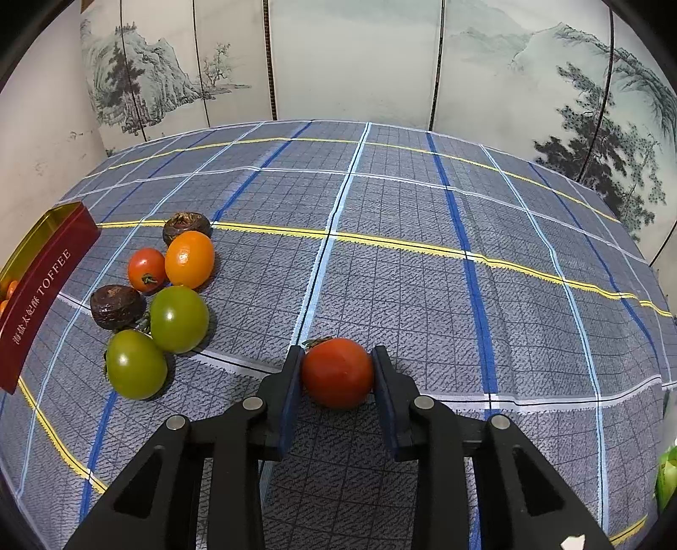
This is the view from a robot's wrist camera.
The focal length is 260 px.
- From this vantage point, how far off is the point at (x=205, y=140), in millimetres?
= 385
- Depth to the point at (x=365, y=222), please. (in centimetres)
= 20.0
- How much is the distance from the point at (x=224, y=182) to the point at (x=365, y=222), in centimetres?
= 17.0
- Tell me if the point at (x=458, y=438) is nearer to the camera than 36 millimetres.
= No.
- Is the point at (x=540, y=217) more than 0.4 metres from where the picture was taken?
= No.
